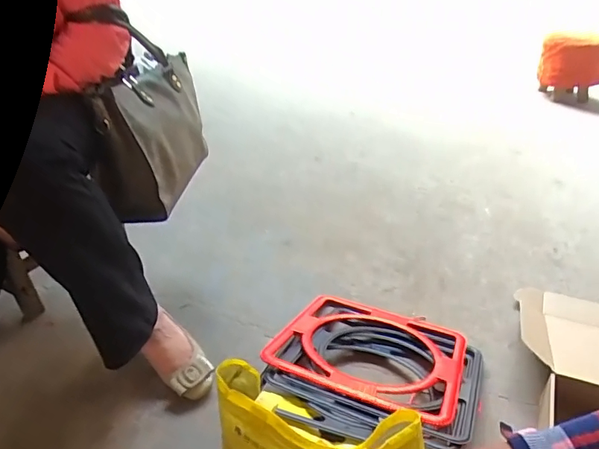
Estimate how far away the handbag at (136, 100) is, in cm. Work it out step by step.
Edges: (111, 4), (151, 222)
Real size ≈ 40.5 cm
Size in the image = √((151 − 111)² + (222 − 4)²) = 222 px
Focal length ≈ 480 px
Distance from the camera = focal length × real size ÷ size in the image = 480 × 40.5 ÷ 222 = 87.6 cm
